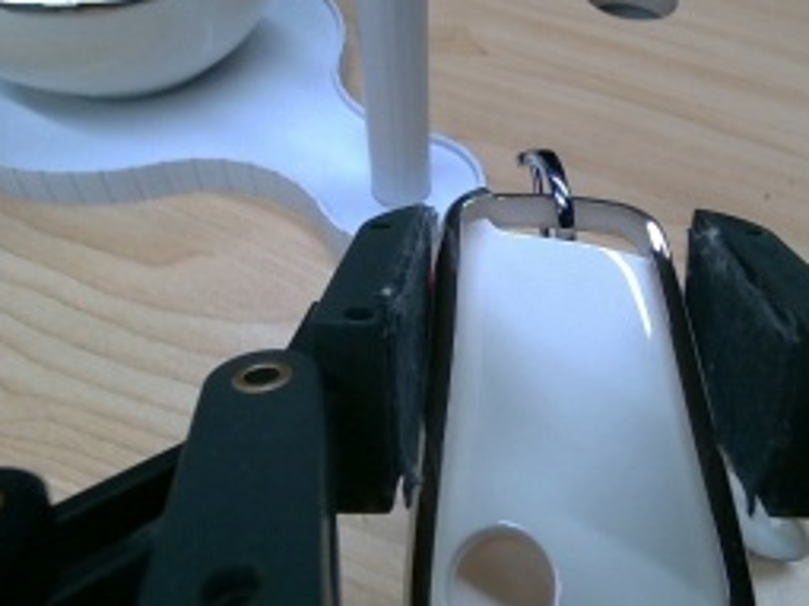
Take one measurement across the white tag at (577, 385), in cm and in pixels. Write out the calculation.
Real size: about 3.5 cm
Edges: (429, 385), (702, 385)
Size in the image = 702 - 429 = 273 px
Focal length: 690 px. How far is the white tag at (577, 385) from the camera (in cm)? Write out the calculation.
Depth = focal length * real size / size in the image = 690 * 3.5 / 273 = 8.8 cm
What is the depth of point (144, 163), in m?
0.242
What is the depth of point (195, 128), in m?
0.256
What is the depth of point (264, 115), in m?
0.263
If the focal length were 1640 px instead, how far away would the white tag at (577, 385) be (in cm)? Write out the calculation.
Depth = focal length * real size / size in the image = 1640 * 3.5 / 273 = 21.0 cm
